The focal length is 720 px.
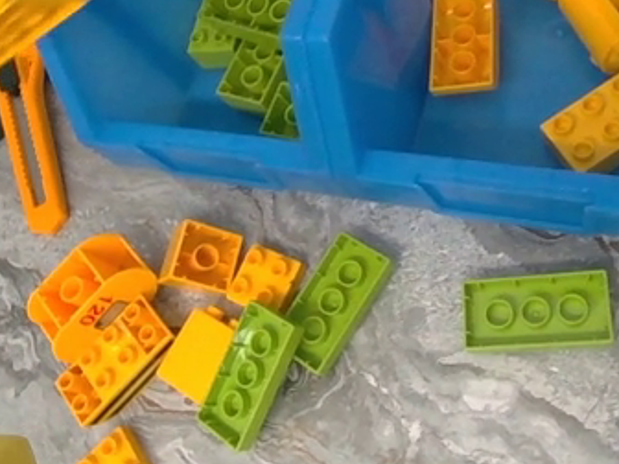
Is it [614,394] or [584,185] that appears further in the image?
[614,394]

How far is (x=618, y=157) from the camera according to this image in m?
0.31

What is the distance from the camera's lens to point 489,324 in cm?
31.5

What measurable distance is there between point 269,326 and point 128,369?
0.261ft

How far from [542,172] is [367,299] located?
0.11m

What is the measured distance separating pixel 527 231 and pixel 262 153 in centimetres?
13.1

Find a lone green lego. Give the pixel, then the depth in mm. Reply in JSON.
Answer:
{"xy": [538, 310], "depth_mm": 311}

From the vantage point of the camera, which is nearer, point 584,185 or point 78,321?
point 584,185

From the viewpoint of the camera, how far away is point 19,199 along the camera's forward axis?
477 millimetres

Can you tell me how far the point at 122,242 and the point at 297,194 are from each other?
3.81 inches

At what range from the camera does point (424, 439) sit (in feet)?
1.06

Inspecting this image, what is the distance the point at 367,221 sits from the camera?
1.218 ft

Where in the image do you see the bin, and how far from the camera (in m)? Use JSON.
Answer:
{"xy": [529, 190], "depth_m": 0.284}

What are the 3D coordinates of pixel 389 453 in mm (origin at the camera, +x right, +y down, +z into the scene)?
(37, 100, 328)

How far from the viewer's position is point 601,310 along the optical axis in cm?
30.0

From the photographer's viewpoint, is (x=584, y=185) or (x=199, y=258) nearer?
(x=584, y=185)

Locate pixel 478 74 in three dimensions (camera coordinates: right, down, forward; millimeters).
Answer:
(85, -79, 352)

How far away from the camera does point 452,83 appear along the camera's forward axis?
358mm

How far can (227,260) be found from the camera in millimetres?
390
